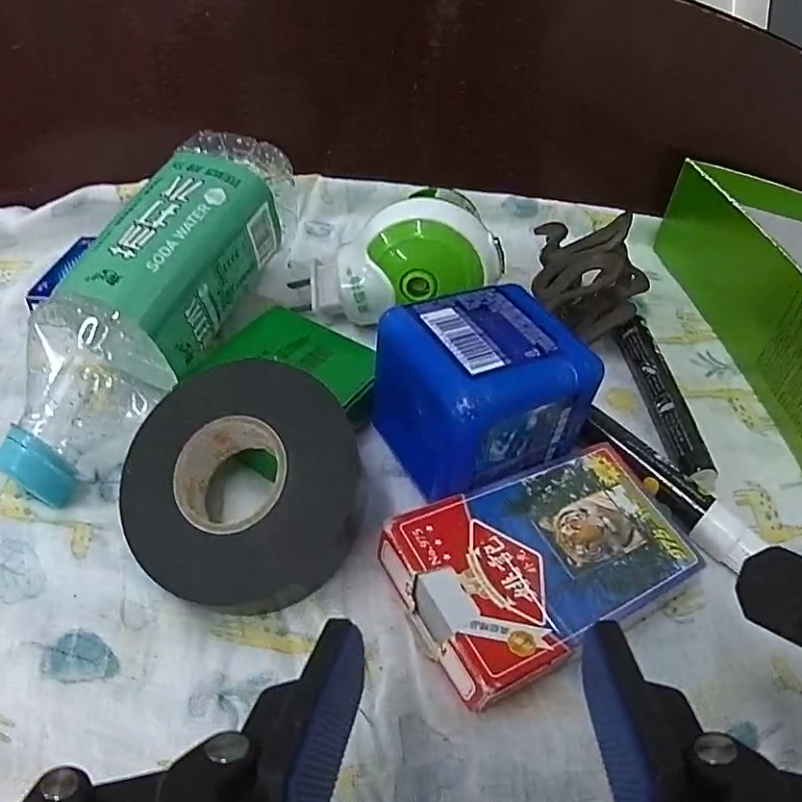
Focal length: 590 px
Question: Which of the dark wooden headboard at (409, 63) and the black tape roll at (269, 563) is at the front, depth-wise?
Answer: the black tape roll

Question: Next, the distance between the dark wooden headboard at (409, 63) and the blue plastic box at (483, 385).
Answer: 21.8 cm

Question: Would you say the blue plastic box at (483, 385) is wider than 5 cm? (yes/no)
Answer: yes

